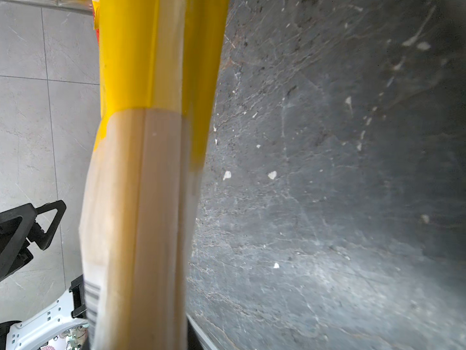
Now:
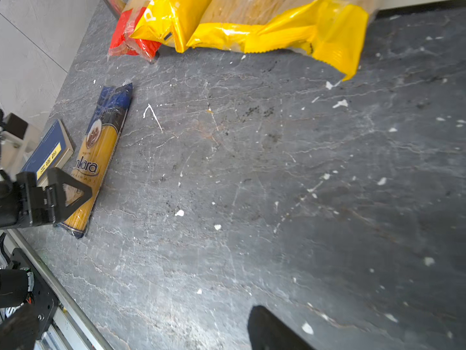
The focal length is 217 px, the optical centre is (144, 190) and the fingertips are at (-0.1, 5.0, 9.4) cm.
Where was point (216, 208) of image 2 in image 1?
[264, 151]
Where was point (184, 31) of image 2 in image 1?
out of view
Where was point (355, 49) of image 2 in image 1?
out of view
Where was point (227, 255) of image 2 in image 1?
[297, 209]
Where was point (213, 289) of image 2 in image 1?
[292, 260]
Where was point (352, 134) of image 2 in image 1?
out of view
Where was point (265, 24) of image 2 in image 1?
out of view
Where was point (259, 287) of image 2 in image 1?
[359, 245]
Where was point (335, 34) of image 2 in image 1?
out of view
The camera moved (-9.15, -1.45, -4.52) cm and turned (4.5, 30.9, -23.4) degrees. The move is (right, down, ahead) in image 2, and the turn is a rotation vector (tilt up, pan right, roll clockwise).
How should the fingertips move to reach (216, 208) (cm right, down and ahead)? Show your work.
Same point in image 1: (264, 151)
Lens distortion: small
With the camera's turn undone = (264, 151) rotated by (-4.5, -30.9, 23.4) degrees = (141, 194)
Shift in x = 141 − 216 = -75 px
Pixels from centre = 141 − 144 = -3 px
Depth = (focal length × move right − pixels from centre × move ahead) ÷ shift = (217 × (-9.15) − (-3) × (-4.52)) ÷ (-75) = (-1985.55 − 13.56) ÷ (-75) = -1999.11 ÷ (-75) = 26.7 cm
Right of the camera ≈ 9.0 cm
Down from the camera ≈ 2.1 cm
Offset = (right, down, depth) − fingertips = (9.0, 2.1, 26.7) − (-0.1, 5.0, 9.4) = (9.1, -2.9, 17.3) cm
Is that point where the fingertips would close? no
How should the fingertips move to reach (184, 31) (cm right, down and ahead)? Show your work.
Same point in image 1: out of view, so can't triangulate
Estimated depth ≈ 23.6 cm
Right of the camera ≈ 4.4 cm
Down from the camera ≈ -16.2 cm
Offset = (right, down, depth) − fingertips = (4.4, -16.2, 23.6) − (-0.1, 5.0, 9.4) = (4.5, -21.2, 14.2) cm
Is that point where the fingertips would close? no
